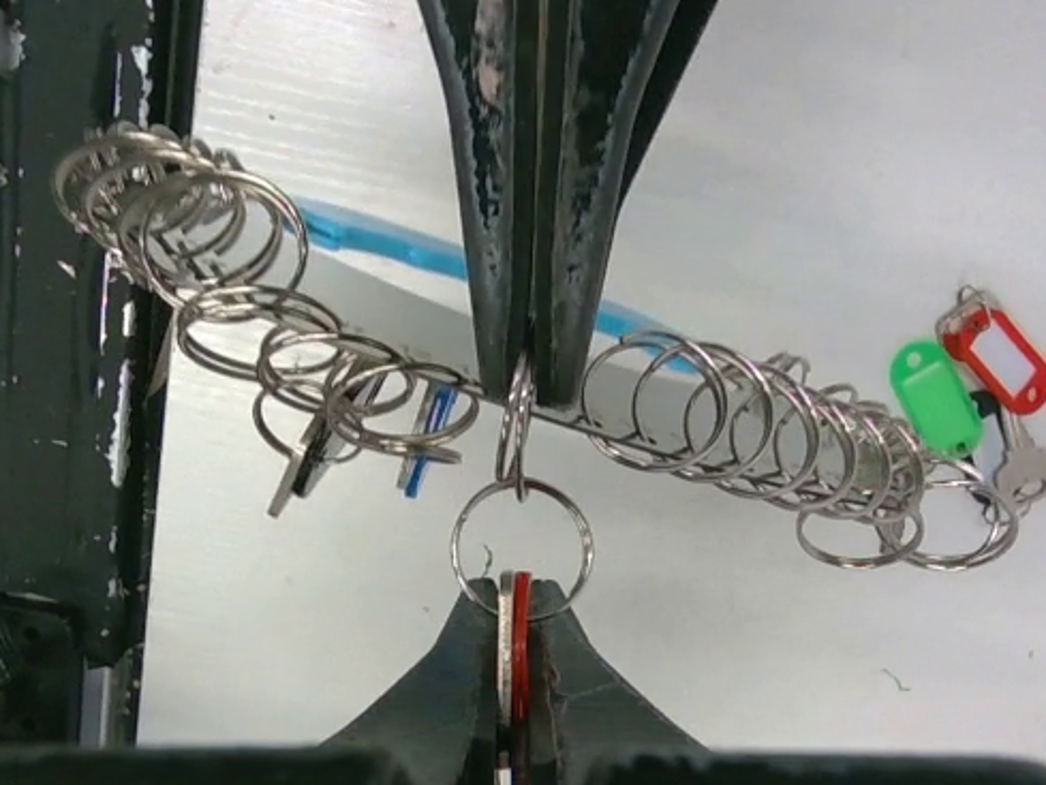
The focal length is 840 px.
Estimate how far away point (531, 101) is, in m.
0.083
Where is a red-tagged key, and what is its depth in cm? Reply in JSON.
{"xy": [987, 339], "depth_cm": 30.2}
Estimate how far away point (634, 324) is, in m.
0.299
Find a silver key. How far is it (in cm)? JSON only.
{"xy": [1025, 478], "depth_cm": 32.2}
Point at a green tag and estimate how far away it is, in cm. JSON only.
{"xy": [940, 407], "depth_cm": 30.9}
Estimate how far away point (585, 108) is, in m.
0.082
